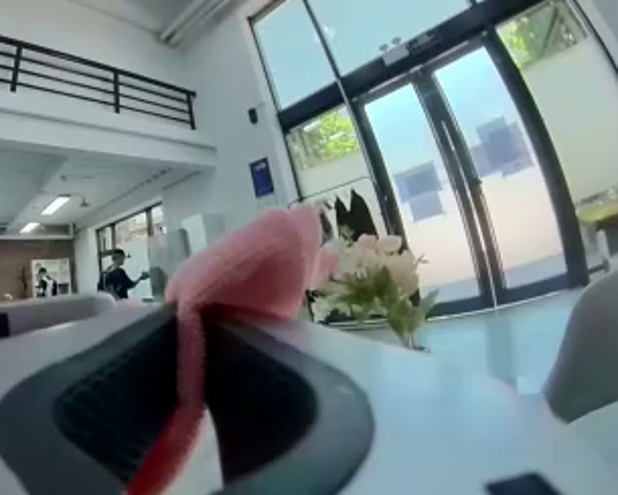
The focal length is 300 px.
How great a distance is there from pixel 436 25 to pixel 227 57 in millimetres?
2759

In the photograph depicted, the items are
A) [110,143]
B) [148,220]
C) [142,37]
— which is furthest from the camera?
[148,220]

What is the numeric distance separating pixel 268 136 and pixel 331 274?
3444 millimetres

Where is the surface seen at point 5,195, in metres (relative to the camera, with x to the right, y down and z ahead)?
(-4.681, -0.491, 3.221)

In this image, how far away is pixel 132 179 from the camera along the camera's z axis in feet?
14.461

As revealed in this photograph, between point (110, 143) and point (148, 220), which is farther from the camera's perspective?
point (148, 220)

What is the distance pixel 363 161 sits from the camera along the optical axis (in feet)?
11.094

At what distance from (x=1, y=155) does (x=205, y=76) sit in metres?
3.162

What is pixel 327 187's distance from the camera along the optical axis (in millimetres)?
3605

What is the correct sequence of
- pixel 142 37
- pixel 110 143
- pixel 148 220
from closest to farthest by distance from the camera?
pixel 110 143 → pixel 142 37 → pixel 148 220

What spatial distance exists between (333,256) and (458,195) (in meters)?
2.988

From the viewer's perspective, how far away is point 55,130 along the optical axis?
2.123 metres

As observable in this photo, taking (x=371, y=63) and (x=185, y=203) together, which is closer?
(x=371, y=63)

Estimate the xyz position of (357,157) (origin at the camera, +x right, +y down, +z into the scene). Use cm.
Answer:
(56.7, -96.3, 341.0)

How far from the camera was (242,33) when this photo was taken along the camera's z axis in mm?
3517

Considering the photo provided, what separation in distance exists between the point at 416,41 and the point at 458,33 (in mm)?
446

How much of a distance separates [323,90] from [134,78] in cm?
250.9

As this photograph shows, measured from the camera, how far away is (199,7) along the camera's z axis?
334.8 cm

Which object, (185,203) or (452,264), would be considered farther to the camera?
(185,203)

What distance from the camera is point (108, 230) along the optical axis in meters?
5.511

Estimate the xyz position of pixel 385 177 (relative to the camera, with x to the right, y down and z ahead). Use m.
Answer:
(0.833, -0.704, 3.328)

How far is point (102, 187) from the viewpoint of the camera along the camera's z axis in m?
4.264

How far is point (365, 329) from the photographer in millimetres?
3657
